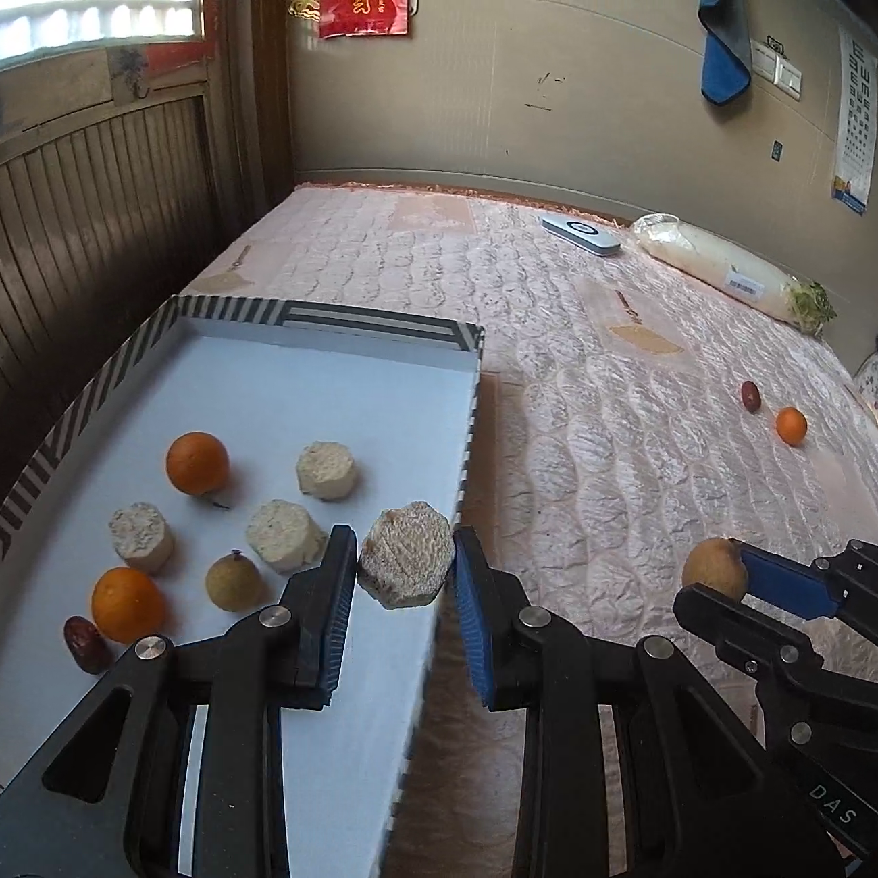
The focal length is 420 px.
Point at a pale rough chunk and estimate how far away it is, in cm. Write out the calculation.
Position in the image: (408, 550)
Endpoints: (379, 602), (435, 510)
Apparent size = sqrt((435 - 379)^2 + (602 - 510)^2) = 108 px
True size ≈ 3.0 cm
Depth = focal length * true size / apparent size = 420 * 3.0 / 108 = 11.7 cm
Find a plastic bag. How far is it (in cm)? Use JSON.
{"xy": [689, 248], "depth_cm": 38.6}
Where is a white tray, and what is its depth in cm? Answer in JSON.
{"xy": [273, 376], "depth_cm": 25.6}
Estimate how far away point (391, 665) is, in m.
0.149
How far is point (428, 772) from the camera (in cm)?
12.1
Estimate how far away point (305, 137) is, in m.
0.636
